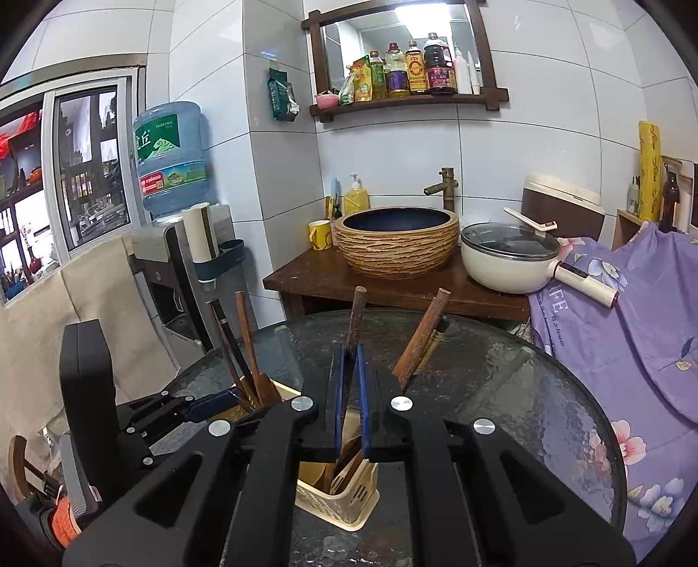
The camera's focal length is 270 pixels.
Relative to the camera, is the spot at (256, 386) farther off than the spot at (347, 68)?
no
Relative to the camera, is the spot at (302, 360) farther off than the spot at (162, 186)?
no
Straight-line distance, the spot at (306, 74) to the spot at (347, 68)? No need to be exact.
~0.18 meters
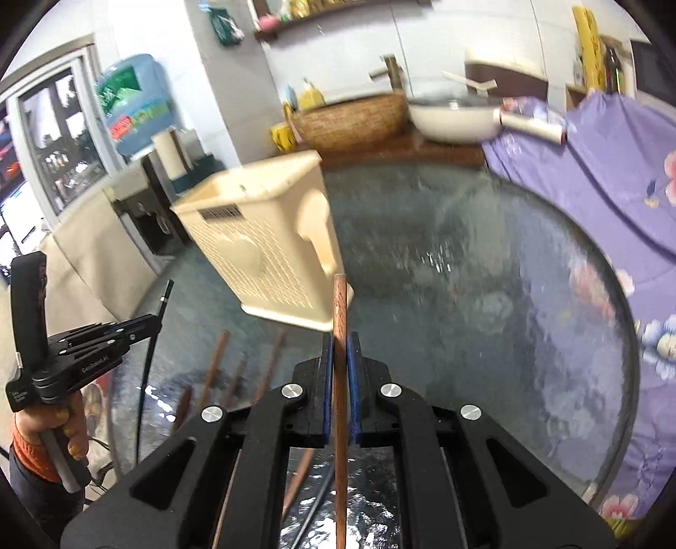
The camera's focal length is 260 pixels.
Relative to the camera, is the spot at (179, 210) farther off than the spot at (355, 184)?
no
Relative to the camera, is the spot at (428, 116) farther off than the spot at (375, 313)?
yes
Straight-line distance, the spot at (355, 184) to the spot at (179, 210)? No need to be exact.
~0.39 meters
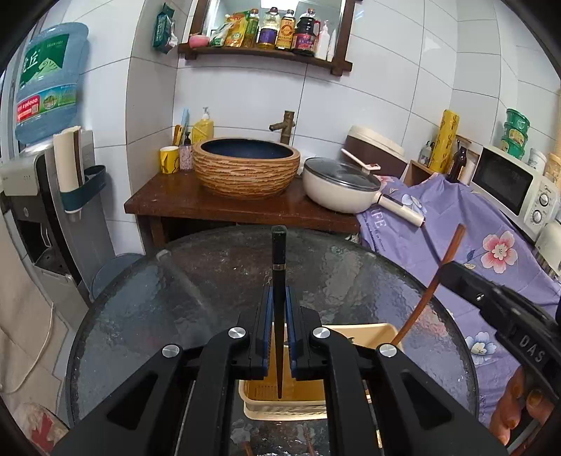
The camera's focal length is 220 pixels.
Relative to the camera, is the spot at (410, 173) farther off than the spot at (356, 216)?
yes
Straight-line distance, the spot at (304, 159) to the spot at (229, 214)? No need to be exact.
~0.53 meters
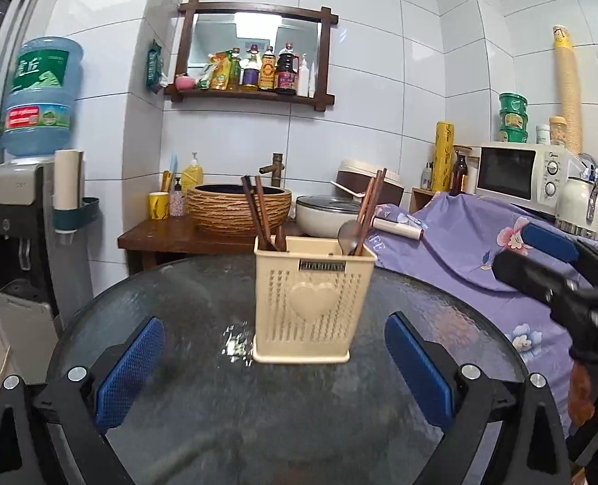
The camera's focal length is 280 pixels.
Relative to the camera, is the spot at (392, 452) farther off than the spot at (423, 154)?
no
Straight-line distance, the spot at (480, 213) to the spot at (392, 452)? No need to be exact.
~0.99 meters
